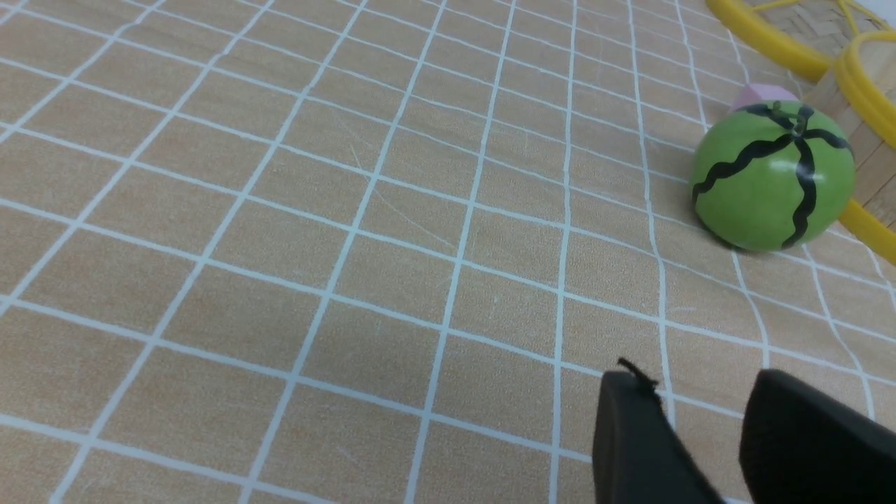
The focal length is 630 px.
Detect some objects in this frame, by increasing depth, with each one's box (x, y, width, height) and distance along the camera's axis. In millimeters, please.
1. green watermelon toy: [690, 102, 165, 149]; 296 mm
2. yellow rimmed basket: [804, 31, 92, 233]; 381 mm
3. pink block: [729, 83, 69, 30]; 405 mm
4. yellow rimmed basket: [706, 0, 184, 83]; 545 mm

